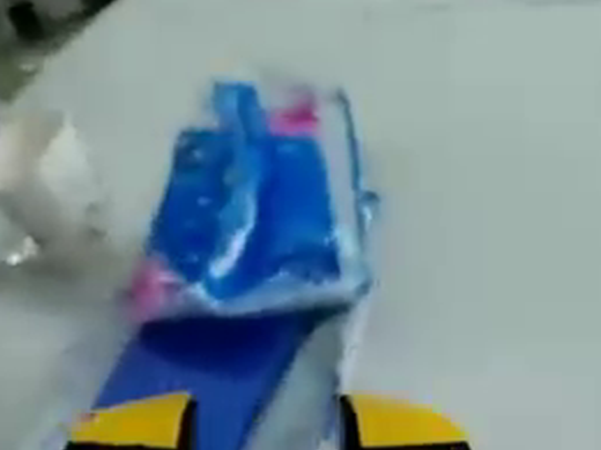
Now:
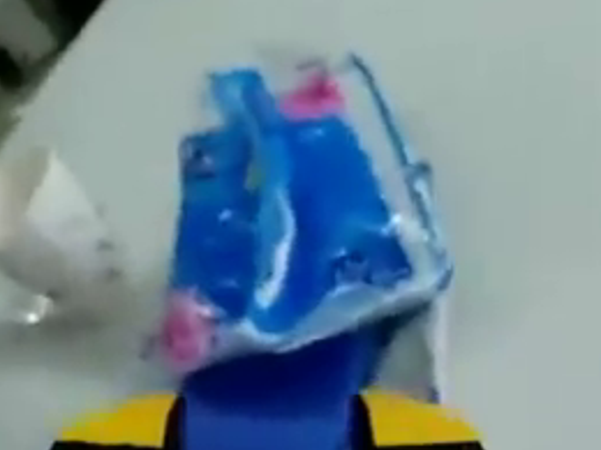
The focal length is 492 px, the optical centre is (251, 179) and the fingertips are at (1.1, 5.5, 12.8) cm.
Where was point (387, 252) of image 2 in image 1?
[324, 257]
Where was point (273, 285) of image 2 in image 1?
[226, 261]
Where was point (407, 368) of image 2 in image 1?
[322, 353]
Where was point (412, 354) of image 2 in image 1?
[328, 343]
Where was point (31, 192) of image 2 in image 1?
[43, 148]
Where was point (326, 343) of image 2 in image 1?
[258, 317]
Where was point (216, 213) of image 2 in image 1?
[195, 198]
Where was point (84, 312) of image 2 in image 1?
[64, 260]
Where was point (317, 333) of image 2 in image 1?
[251, 306]
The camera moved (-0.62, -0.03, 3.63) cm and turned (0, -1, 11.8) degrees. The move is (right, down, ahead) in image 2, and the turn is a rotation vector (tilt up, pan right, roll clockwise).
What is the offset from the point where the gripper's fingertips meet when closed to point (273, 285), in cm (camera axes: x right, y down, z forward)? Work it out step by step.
In image 1: (226, 261)
Lens distortion: small
With the camera's turn undone = (226, 261) rotated by (0, 1, -11.8) degrees = (252, 263)
Disparity in y = 263 − 285 = -22 px
Pixels from centre = 263 − 179 = 84 px
Depth = (focal length × move down − pixels from centre × move ahead) ÷ disparity = (492 × (-0.03) − 84 × 3.63) ÷ (-22) = (-14.76 − 304.92) ÷ (-22) = -319.68 ÷ (-22) = 14.5 cm
Right of the camera = (x − centre x) × depth ÷ focal length = (273 − 251) × 14.5 ÷ 492 = 0.6 cm
Down from the camera = (y − centre y) × depth ÷ focal length = (285 − 179) × 14.5 ÷ 492 = 3.1 cm
Offset = (right, down, depth) − fingertips = (0.6, 3.1, 14.5) − (1.1, 5.5, 12.8) = (-0.5, -2.4, 1.7) cm
Between the fingers? no
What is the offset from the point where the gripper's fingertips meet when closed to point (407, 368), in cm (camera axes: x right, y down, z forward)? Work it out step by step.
In image 1: (322, 353)
Lens distortion: too large to triangulate
Depth ≈ 14.1 cm
Right of the camera ≈ 4.9 cm
Down from the camera ≈ 6.0 cm
Offset = (right, down, depth) − fingertips = (4.9, 6.0, 14.1) − (1.1, 5.5, 12.8) = (3.8, 0.5, 1.3) cm
Between the fingers? maybe
